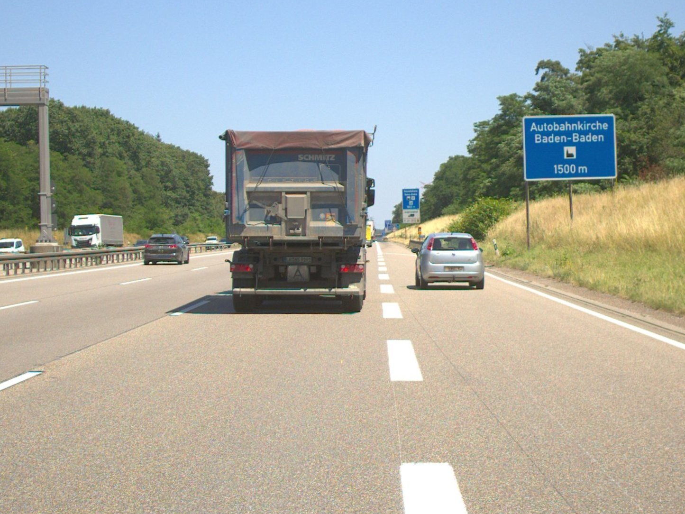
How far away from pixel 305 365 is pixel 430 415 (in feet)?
17.2

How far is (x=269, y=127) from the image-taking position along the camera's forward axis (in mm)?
28069

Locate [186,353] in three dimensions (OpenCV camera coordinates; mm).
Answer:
(-1951, 1201, 20331)

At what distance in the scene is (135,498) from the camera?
9.26 metres

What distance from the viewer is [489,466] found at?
10.6 meters

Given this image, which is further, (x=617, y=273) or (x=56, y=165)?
(x=56, y=165)

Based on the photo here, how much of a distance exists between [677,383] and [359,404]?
3.82 m

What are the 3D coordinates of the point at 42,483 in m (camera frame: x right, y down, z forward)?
(-1.84, 1.38, 9.96)

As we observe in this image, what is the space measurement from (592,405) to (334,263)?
14.8 metres

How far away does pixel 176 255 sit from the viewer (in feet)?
242

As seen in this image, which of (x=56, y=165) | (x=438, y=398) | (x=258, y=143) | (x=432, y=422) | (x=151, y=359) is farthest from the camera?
(x=56, y=165)

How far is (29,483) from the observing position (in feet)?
32.5

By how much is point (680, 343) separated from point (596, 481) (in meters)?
12.6

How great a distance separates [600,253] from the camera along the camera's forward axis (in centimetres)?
5442

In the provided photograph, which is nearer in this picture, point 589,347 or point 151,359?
point 151,359

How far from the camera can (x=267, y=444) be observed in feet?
38.3

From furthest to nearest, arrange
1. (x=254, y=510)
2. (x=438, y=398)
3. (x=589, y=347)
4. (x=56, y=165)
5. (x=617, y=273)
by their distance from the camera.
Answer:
(x=56, y=165), (x=617, y=273), (x=589, y=347), (x=438, y=398), (x=254, y=510)

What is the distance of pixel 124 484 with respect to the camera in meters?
9.72

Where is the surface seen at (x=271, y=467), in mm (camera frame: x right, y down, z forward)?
(-457, 1351, 10505)

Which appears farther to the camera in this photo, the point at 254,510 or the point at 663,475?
the point at 663,475

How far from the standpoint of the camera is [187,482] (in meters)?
9.81

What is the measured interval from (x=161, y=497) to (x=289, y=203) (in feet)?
62.1

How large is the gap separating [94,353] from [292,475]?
1005cm
